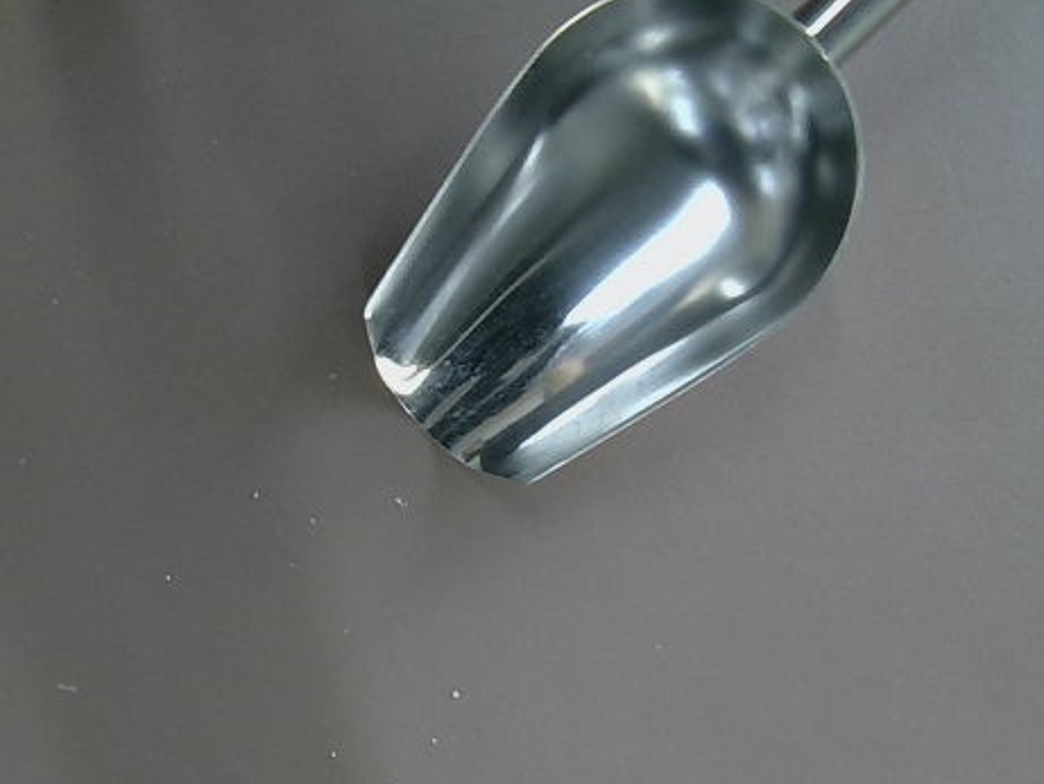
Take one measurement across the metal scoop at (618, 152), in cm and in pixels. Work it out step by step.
True size ≈ 9.6 cm
Edge pixels: (514, 80), (812, 286)
Apparent size = √((812 − 514)² + (286 − 80)²) = 362 px
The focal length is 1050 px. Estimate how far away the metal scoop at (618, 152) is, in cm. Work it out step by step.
Depth = focal length × true size / apparent size = 1050 × 9.6 / 362 = 27.8 cm
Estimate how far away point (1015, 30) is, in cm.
30.9
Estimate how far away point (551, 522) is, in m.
0.32
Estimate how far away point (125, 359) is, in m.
0.32
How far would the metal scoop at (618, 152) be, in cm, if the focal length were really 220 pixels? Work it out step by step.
Depth = focal length × true size / apparent size = 220 × 9.6 / 362 = 5.8 cm
